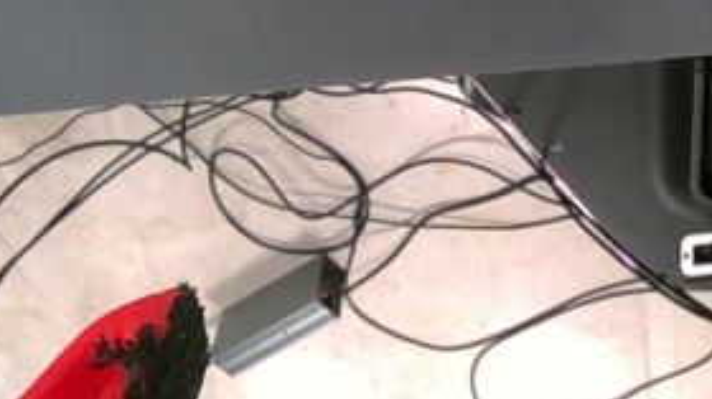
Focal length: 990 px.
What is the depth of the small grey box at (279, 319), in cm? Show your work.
Actual size ≈ 9.3 cm
Edge pixels: (262, 288), (292, 341)
Size in pixels = √((292 − 262)² + (341 − 288)²) = 61 px
Depth = focal length × actual size ÷ size in pixels = 990 × 9.3 ÷ 61 = 150.9 cm
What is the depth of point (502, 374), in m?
1.57
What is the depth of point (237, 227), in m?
1.38
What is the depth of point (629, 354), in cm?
154.5
